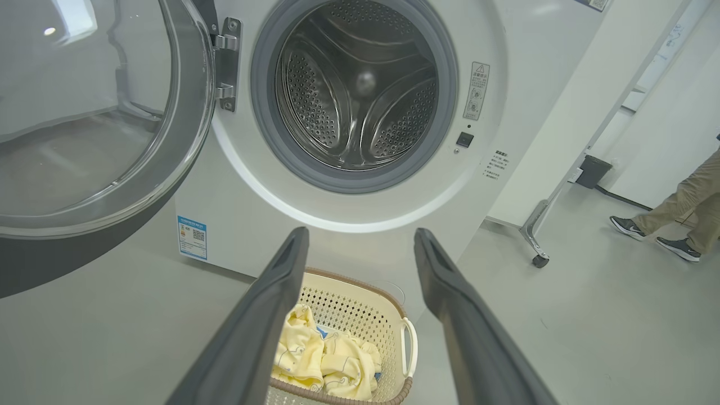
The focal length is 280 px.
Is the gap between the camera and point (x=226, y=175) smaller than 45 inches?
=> Yes.
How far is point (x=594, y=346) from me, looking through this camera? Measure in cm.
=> 82.2 centimeters.
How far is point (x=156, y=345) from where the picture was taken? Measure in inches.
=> 19.1 inches.
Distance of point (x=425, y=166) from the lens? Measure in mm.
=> 489 millimeters.
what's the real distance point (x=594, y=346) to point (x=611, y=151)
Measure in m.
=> 3.183 meters.
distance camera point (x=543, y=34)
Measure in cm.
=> 36.4 centimeters.
